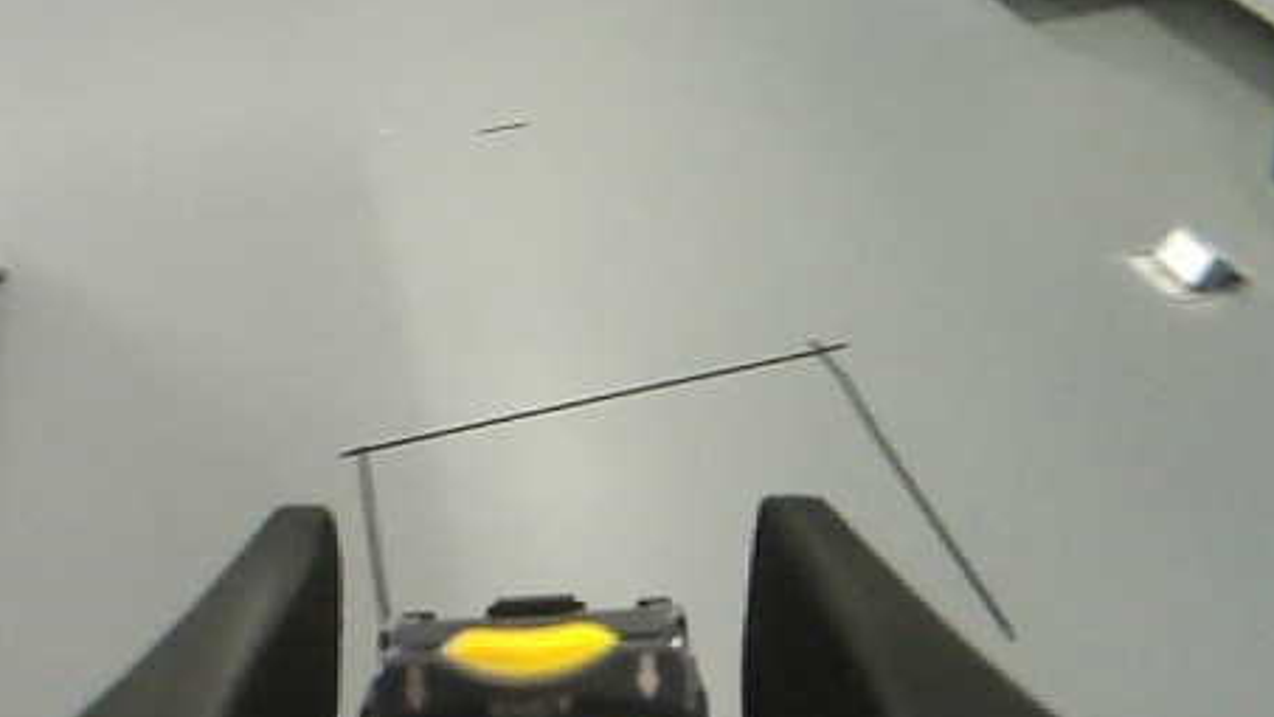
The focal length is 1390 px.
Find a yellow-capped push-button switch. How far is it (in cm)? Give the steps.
Location: (547, 648)
Opposite edges: (445, 654), (611, 648)
Span in the image = √((611 - 445)² + (654 - 648)²) = 166 px
Actual span ≈ 1.4 cm
Depth = focal length × actual span / span in the image = 1390 × 1.4 / 166 = 11.7 cm
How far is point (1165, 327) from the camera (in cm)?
172.1
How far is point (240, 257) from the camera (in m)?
2.071
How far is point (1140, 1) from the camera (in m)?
2.441
